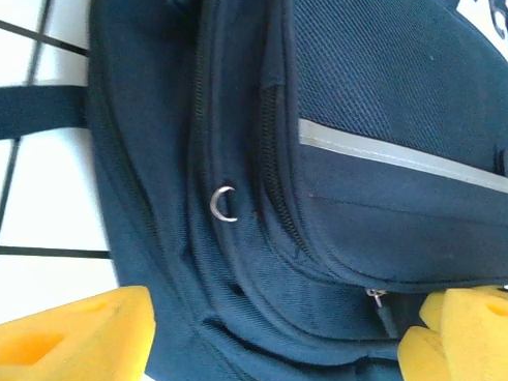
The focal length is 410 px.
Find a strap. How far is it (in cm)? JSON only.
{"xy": [11, 111], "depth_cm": 18.0}
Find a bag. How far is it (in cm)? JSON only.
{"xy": [301, 104], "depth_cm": 15.5}
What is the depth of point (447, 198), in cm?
20.5
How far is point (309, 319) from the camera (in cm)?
17.8
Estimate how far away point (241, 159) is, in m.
0.161
